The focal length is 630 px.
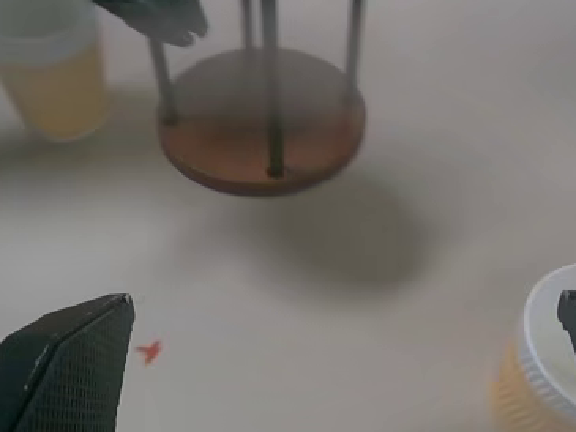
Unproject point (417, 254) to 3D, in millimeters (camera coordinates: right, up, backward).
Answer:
(74, -22, -355)

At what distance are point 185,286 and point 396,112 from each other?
0.605ft

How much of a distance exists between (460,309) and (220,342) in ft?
0.43

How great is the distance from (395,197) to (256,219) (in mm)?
85

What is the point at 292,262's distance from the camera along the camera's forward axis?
13.65 inches

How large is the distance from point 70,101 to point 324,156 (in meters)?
0.16

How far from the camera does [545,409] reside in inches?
9.37

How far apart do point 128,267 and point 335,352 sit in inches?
4.81

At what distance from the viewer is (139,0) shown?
0.770ft

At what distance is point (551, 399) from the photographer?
0.759 ft

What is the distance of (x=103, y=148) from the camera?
1.281 feet

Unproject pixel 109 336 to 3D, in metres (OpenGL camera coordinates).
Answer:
(-0.026, -0.018, -0.090)

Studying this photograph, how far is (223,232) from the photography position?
0.36 m

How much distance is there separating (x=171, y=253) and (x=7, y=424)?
0.948ft

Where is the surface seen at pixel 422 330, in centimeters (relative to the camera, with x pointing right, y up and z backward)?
(7.1, -6.1, -32.6)

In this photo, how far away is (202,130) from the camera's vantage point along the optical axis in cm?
39.4

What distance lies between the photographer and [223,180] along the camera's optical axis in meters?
0.37

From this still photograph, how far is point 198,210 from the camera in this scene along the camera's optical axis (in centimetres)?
36.6
